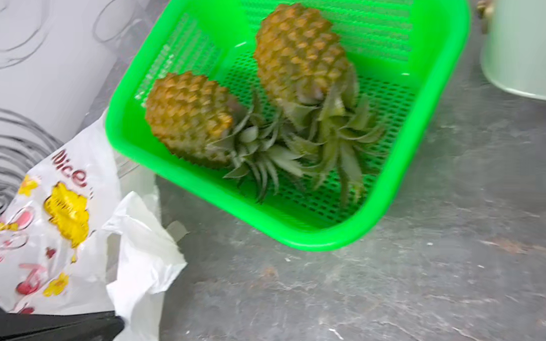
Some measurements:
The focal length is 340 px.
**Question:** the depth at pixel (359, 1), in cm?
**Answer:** 37.2 centimeters

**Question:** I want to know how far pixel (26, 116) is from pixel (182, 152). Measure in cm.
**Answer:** 41.7 centimeters

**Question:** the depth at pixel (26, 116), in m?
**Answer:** 0.655 meters

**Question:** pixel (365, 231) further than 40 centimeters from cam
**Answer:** no

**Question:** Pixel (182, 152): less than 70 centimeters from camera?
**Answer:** yes

